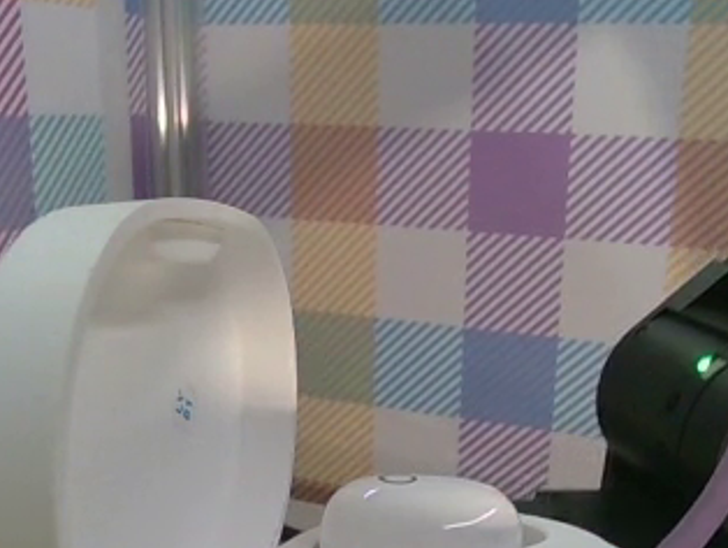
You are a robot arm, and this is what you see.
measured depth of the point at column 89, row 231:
6.6 centimeters
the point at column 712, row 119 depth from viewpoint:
72.2 centimeters
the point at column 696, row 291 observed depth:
28.1 centimeters
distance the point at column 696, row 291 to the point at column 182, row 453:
22.9 centimeters
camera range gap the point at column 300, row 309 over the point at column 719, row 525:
67.0 centimeters
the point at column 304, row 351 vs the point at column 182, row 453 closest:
the point at column 182, row 453
